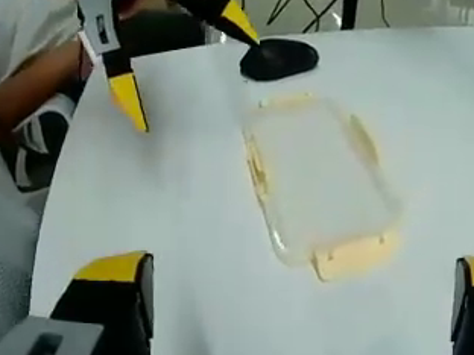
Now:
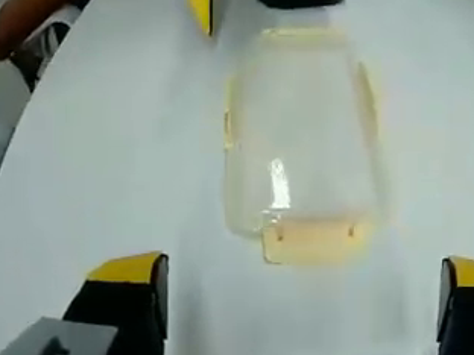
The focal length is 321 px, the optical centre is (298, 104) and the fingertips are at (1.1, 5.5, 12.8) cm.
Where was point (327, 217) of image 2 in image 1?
[359, 234]
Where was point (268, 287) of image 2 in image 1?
[325, 301]
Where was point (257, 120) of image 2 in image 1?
[277, 173]
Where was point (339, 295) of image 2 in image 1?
[386, 291]
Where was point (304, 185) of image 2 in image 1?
[333, 216]
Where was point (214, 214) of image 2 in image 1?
[267, 253]
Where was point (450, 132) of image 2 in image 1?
[436, 153]
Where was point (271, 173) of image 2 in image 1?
[304, 212]
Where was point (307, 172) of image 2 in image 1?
[332, 205]
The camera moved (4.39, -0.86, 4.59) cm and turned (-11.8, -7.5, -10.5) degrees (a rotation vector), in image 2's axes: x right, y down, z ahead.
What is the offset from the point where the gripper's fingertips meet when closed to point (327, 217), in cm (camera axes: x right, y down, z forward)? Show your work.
Match in image 1: (359, 234)
Lens distortion: noticeable, but triangulation still works here
With the camera's turn undone = (359, 234) rotated by (11.8, 7.5, 10.5) degrees = (380, 177)
Shift in x = 380 − 327 = 53 px
Pixels from centre = 380 − 298 = 82 px
Depth = (focal length × move right − pixels from centre × move ahead) / shift = (321 × 4.39 − 82 × 4.59) / 53 = (1409.19 − 376.38) / 53 = 1032.81 / 53 = 19.5 cm
Right of the camera ≈ 1.9 cm
Down from the camera ≈ 7.1 cm
From the fingertips = (right, down, depth) − fingertips = (1.9, 7.1, 19.5) − (1.1, 5.5, 12.8) = (0.8, 1.6, 6.7) cm
Between the fingers? no
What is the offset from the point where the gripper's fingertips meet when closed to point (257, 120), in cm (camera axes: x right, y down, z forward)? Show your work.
Match in image 1: (277, 173)
Lens distortion: small
With the camera's turn undone = (277, 173) rotated by (11.8, 7.5, 10.5) degrees = (313, 105)
Shift in x = 313 − 257 = 56 px
Pixels from centre = 313 − 298 = 15 px
Depth = (focal length × move right − pixels from centre × move ahead) / shift = (321 × 4.39 − 15 × 4.59) / 56 = (1409.19 − 68.85) / 56 = 1340.34 / 56 = 23.9 cm
Right of the camera = (x − centre x) × depth / focal length = (257 − 298) × 23.9 / 321 = -3.1 cm
Down from the camera = (y − centre y) × depth / focal length = (120 − 104) × 23.9 / 321 = 1.2 cm
From the fingertips = (right, down, depth) − fingertips = (-3.1, 1.2, 23.9) − (1.1, 5.5, 12.8) = (-4.2, -4.3, 11.1) cm
Between the fingers? no
